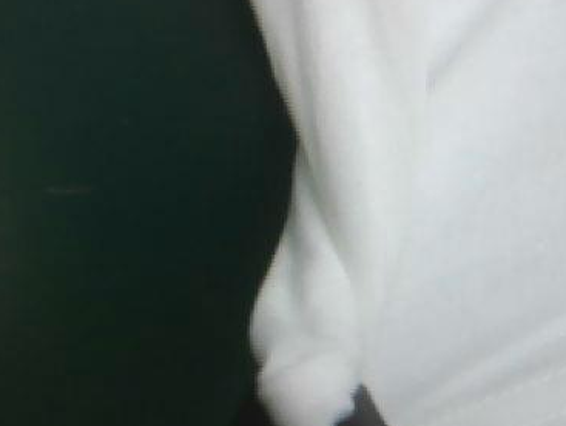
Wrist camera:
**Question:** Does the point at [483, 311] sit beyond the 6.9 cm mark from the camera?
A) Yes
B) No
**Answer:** A

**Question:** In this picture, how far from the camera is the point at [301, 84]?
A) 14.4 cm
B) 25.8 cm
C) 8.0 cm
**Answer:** A

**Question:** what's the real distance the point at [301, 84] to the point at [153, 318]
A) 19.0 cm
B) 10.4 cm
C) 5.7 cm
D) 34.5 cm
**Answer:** C

